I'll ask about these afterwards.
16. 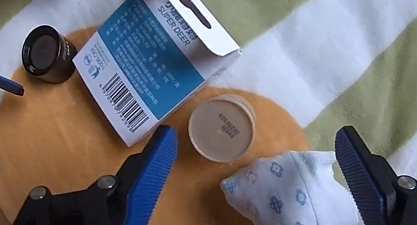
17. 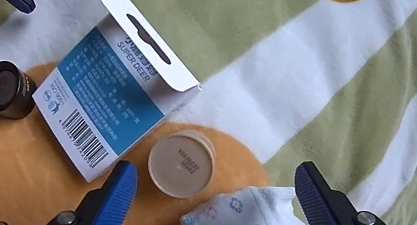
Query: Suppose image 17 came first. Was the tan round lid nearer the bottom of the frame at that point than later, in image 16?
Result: yes
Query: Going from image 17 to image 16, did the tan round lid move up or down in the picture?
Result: up
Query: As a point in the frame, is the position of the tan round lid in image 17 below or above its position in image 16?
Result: below
